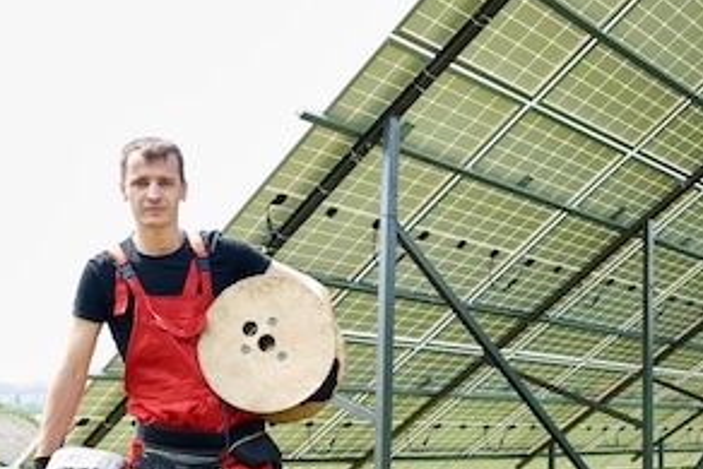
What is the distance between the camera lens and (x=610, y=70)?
7318 mm

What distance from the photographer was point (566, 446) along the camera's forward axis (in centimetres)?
766

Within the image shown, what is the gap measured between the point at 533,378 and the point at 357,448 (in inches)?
78.9

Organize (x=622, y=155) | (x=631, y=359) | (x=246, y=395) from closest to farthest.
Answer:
1. (x=246, y=395)
2. (x=622, y=155)
3. (x=631, y=359)

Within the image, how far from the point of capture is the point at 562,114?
742 cm

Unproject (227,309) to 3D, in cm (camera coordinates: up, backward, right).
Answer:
(-27, -394, -44)

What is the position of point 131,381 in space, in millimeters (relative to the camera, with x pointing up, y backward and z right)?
(-544, -4035, -812)

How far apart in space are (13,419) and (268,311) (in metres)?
64.0

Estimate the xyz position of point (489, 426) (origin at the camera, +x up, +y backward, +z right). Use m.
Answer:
(-2.25, -12.57, 1.62)

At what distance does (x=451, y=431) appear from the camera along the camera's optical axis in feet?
39.6

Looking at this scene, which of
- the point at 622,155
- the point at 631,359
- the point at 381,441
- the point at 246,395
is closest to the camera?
the point at 246,395

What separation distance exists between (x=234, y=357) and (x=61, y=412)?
687mm

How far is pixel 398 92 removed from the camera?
6.60 meters

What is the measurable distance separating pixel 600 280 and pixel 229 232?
3.97m

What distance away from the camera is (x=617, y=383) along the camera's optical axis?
1273 centimetres

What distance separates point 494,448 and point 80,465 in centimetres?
1042

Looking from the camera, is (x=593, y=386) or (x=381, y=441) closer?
(x=381, y=441)

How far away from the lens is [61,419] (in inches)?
158

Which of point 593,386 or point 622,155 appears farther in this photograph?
point 593,386

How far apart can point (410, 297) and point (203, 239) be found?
14.1ft

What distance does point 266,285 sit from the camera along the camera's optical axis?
13.1 feet

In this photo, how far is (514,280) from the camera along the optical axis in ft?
29.2

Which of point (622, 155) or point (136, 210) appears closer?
point (136, 210)
